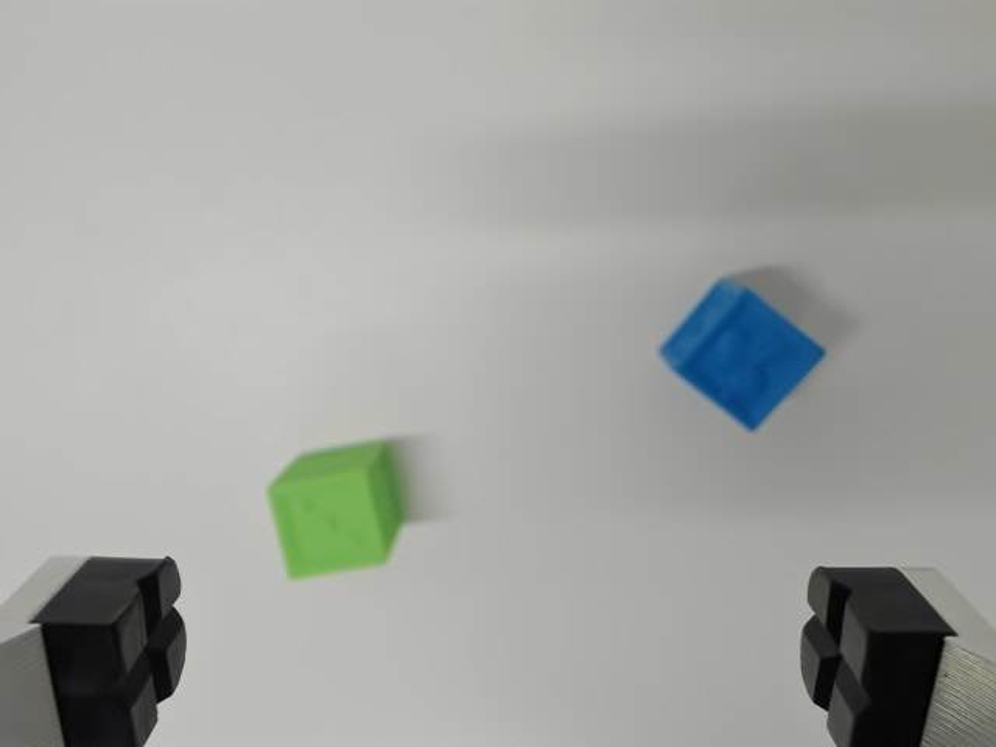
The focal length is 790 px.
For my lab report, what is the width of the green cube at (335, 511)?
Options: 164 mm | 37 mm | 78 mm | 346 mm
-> 78 mm
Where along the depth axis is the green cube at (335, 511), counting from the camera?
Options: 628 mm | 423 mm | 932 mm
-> 423 mm
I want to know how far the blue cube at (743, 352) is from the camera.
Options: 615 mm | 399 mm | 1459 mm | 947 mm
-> 399 mm
